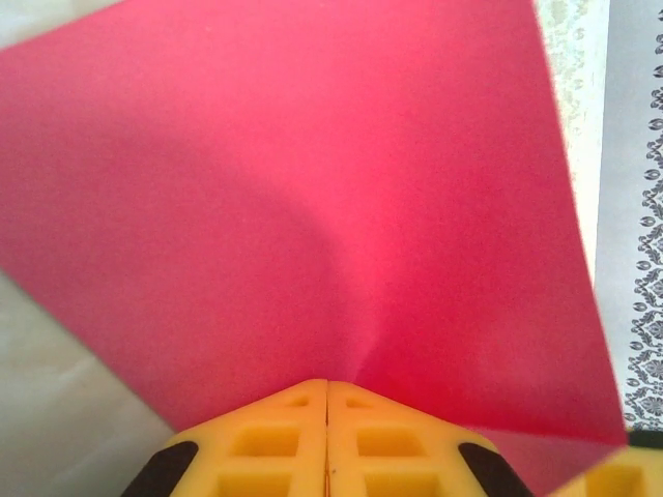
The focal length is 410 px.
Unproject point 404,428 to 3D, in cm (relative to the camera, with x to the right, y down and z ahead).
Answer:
(1.4, 3.0, 7.0)

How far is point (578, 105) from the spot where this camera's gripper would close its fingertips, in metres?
0.350

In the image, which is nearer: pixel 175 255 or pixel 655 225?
pixel 175 255

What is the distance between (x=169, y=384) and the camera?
7.2cm

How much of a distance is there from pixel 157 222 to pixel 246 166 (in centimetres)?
2.0

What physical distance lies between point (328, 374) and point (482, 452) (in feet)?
0.141

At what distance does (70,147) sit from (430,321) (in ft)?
0.267

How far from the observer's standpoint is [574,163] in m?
0.336

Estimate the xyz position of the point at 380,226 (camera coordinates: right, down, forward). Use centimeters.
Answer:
(1.3, -0.6, 9.7)

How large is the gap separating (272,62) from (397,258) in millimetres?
51

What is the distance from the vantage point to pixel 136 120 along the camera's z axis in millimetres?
64

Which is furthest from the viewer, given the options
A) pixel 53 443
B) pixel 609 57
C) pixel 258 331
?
pixel 609 57

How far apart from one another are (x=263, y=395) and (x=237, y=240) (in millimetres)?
34

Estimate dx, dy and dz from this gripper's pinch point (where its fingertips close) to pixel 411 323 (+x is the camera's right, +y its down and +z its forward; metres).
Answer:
(0.020, -0.017, 0.006)

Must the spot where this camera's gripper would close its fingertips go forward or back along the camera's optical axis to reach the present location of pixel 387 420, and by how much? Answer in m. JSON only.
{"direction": "back", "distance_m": 0.023}

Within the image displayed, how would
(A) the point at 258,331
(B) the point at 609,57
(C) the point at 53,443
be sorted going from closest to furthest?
(C) the point at 53,443 < (A) the point at 258,331 < (B) the point at 609,57

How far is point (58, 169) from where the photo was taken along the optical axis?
59 millimetres

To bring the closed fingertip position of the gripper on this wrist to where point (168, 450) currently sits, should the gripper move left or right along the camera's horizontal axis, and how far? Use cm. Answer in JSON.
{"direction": "left", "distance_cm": 2.4}

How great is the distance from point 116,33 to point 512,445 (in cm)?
10.4

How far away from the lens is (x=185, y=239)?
0.072m

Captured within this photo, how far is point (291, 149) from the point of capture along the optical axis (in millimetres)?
84

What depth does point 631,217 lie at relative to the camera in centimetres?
52.2

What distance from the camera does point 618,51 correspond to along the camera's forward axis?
48.2 centimetres

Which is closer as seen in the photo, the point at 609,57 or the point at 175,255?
the point at 175,255

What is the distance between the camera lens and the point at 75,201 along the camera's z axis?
60 mm

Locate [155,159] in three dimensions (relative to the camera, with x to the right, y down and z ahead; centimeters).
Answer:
(-2.8, -1.5, 6.7)

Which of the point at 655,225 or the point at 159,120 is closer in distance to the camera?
the point at 159,120
